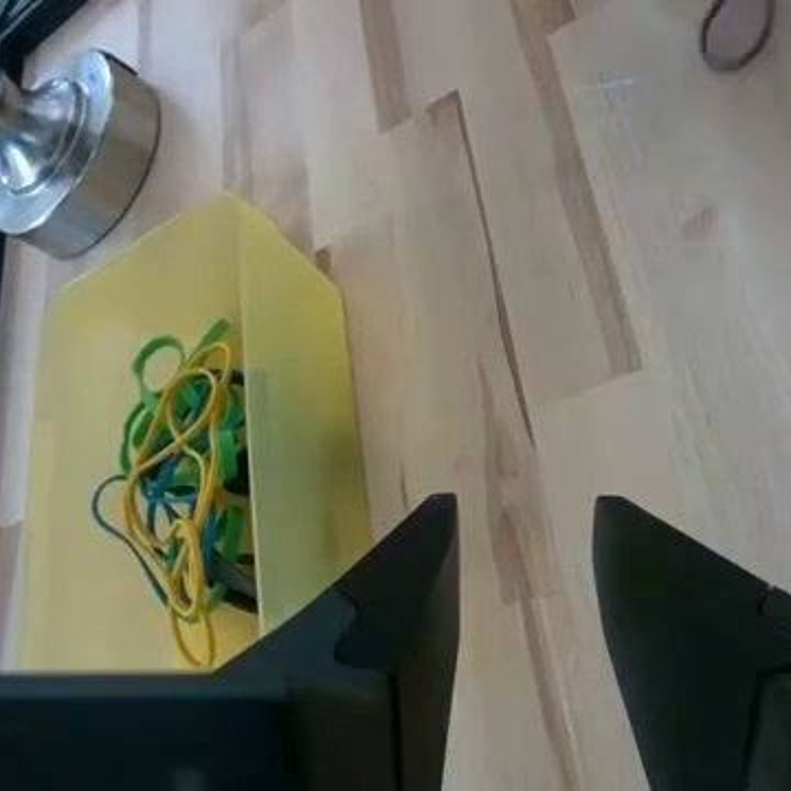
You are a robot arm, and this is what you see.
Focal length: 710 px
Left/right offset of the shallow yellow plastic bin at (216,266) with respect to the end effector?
Left 11.6 cm
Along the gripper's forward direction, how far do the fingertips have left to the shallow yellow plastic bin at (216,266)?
~20.8 cm
